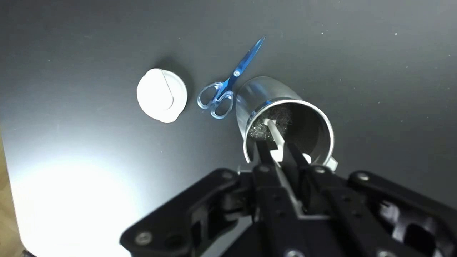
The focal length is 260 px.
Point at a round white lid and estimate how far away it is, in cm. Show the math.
Pixel: (161, 89)
Edges: (138, 85), (185, 104)
Apparent span = sqrt((185 - 138)^2 + (104 - 85)^2) = 51 px
Physical span: about 8.7 cm
Depth = focal length * physical span / apparent span = 260 * 8.7 / 51 = 44.4 cm
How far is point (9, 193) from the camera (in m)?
1.38
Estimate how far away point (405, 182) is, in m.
0.51
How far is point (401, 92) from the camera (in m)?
0.46
